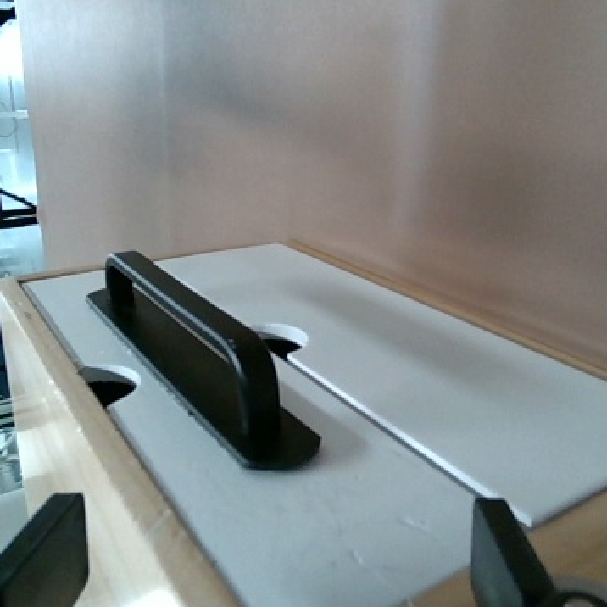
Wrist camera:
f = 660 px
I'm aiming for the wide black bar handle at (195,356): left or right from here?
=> left
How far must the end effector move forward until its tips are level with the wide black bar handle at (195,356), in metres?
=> The wide black bar handle at (195,356): 0.121 m.
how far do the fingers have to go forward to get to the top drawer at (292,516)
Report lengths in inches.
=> Roughly 0.9 in.
